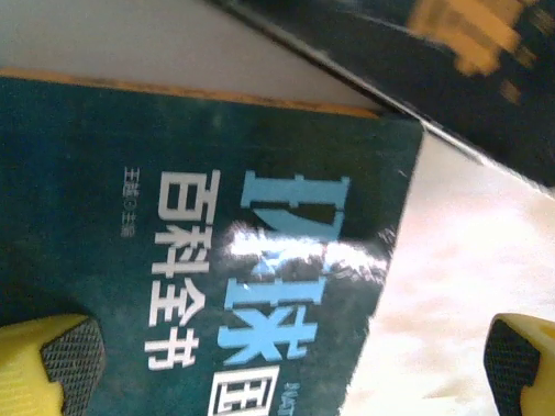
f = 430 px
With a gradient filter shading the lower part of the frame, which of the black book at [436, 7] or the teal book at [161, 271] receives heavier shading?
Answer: The teal book
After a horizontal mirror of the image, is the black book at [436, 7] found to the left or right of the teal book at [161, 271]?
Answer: Left
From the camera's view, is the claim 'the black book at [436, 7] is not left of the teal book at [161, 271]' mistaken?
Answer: No
